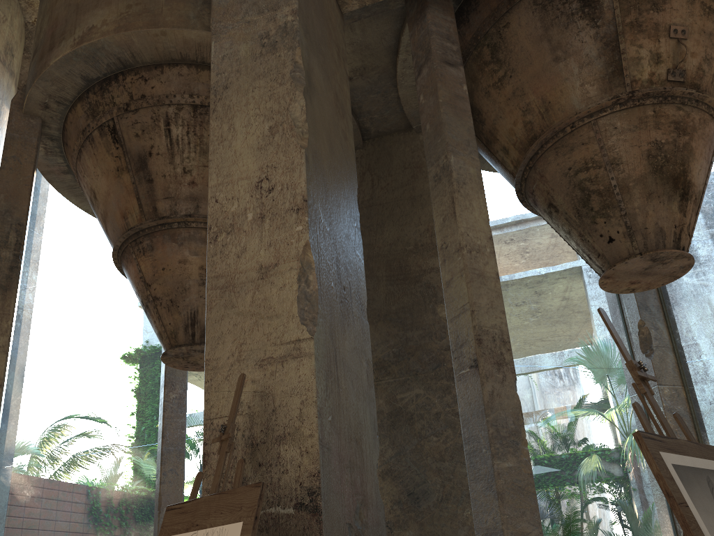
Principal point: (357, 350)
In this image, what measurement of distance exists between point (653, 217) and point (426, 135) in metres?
2.12

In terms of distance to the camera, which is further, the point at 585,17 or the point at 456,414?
the point at 456,414

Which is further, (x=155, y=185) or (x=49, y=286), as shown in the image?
(x=49, y=286)

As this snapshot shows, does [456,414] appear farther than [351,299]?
Yes

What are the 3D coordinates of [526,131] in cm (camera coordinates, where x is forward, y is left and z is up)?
(585, -162, 209)

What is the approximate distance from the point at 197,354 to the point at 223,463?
14.3 ft

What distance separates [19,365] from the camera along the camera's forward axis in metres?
33.1

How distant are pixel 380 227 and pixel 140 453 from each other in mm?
32712

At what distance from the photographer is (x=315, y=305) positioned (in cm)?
325

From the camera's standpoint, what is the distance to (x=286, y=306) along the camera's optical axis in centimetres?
320

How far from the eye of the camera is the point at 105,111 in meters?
6.55

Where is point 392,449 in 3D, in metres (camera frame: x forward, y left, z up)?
(6.56, -0.38, -1.06)

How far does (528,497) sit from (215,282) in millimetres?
2417

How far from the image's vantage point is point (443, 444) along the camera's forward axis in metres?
6.41

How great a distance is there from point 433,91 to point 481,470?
3183 millimetres

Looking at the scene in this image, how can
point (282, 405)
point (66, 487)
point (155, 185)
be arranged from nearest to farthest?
1. point (282, 405)
2. point (155, 185)
3. point (66, 487)

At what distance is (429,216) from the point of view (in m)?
7.19

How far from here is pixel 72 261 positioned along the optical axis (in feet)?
76.1

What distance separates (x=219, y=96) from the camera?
3.86 meters

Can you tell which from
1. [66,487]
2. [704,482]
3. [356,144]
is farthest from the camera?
[66,487]

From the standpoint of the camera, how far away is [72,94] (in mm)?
6673

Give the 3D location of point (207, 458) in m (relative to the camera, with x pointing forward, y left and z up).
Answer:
(3.06, 0.75, -0.54)

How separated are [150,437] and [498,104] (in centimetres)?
3902
